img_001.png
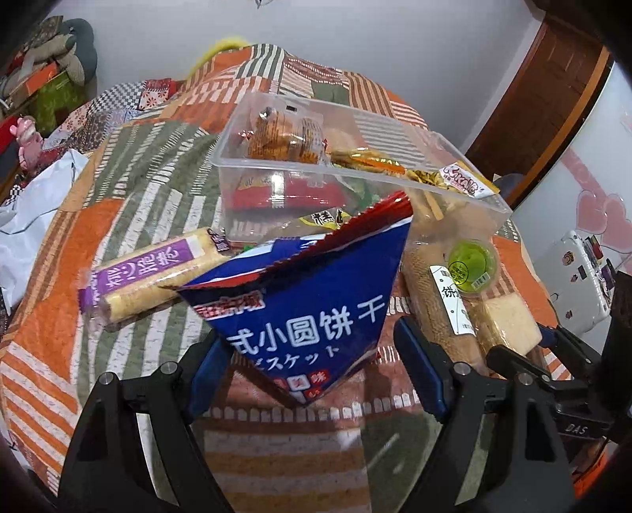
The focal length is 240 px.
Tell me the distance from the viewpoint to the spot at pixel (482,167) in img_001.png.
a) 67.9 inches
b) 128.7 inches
a
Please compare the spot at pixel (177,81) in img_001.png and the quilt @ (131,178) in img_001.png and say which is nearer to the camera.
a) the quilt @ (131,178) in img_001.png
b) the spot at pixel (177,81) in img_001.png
a
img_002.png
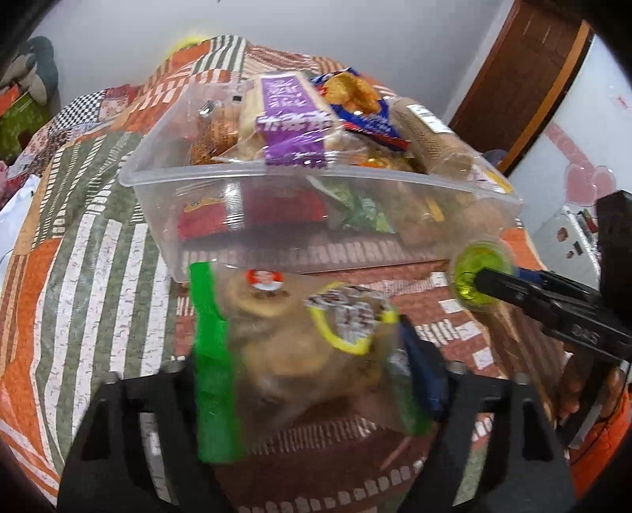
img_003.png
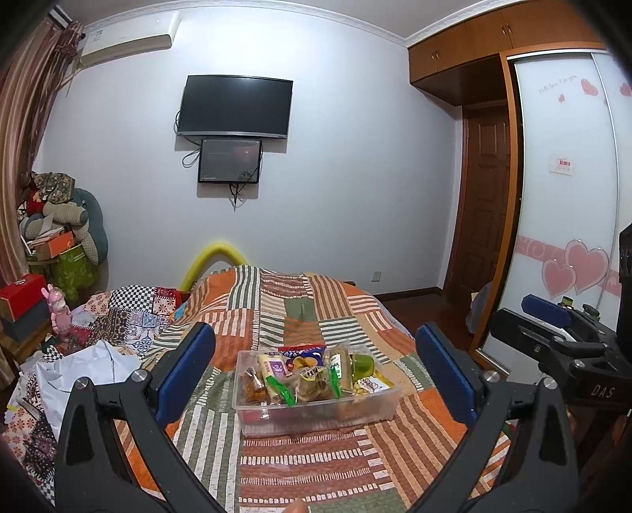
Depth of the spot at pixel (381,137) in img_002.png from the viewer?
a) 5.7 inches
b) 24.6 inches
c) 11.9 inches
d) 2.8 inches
a
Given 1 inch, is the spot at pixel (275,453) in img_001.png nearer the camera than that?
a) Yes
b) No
b
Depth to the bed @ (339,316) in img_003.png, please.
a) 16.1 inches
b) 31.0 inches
b
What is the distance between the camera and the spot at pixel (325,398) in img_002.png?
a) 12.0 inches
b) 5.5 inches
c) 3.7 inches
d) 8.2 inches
c
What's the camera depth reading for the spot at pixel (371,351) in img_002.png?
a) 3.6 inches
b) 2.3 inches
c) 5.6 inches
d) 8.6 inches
a
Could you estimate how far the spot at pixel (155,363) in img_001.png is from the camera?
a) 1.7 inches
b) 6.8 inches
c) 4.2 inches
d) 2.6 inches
c
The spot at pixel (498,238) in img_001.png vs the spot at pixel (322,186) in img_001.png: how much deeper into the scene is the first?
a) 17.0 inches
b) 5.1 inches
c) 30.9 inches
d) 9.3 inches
b
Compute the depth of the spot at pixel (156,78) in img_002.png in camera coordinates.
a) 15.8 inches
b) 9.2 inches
a
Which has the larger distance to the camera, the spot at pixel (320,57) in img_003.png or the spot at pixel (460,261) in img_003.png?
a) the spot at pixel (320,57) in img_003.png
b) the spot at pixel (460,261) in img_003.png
b
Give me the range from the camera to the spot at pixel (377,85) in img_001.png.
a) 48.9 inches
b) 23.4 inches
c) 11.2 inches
b
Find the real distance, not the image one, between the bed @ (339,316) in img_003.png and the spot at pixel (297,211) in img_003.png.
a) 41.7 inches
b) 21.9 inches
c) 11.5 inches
a
